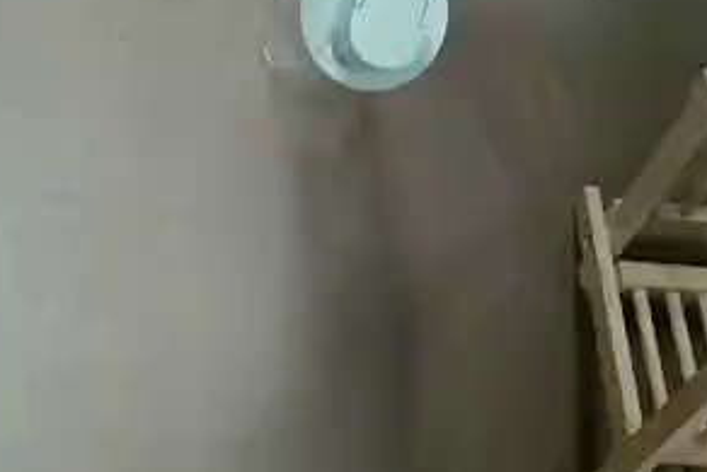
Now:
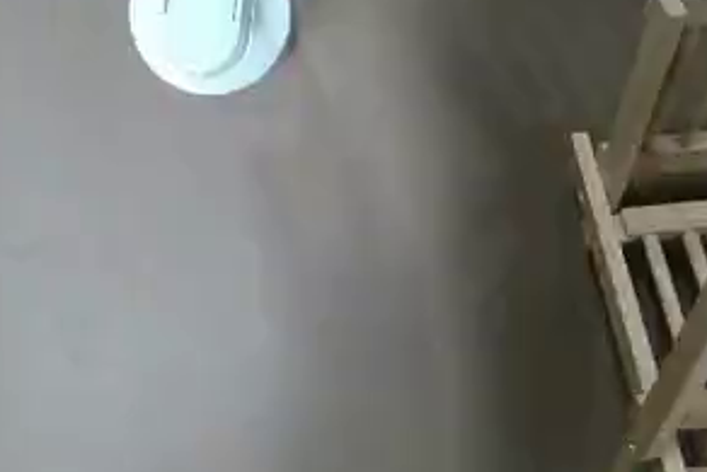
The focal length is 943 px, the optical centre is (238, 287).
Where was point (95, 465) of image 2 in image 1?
[84, 422]
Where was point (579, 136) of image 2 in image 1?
[591, 190]
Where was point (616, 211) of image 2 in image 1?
[615, 262]
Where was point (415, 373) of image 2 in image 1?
[402, 381]
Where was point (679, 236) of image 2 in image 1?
[663, 293]
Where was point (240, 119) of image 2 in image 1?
[291, 116]
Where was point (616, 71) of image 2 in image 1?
[630, 138]
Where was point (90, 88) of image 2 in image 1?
[155, 58]
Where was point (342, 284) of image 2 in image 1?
[353, 287]
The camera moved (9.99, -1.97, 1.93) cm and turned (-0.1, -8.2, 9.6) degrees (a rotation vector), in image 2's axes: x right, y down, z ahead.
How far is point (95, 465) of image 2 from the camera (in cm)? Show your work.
Match in image 1: (84, 422)
Lens distortion: small
With the camera's turn undone = (84, 422) rotated by (0.1, 8.2, -9.6) degrees = (244, 431)
Parallax in x = 244 - 95 = 149 px
Pixels from centre = 244 - 238 = 6 px
Depth = (focal length * move right - pixels from centre * move ahead) / parallax = (943 * 9.99 - 6 * 1.93) / 149 = (9420.57 - 11.58) / 149 = 9408.99 / 149 = 63.1 cm
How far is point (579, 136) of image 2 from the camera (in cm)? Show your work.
Match in image 1: (591, 190)
Lens distortion: small
With the camera's turn undone = (591, 190) rotated by (0.1, 8.2, -9.6) degrees = (731, 109)
Parallax in x = 731 - 579 = 152 px
Pixels from centre = 731 - 238 = 493 px
Depth = (focal length * move right - pixels from centre * move ahead) / parallax = (943 * 9.99 - 493 * 1.93) / 152 = (9420.57 - 951.49) / 152 = 8469.08 / 152 = 55.7 cm
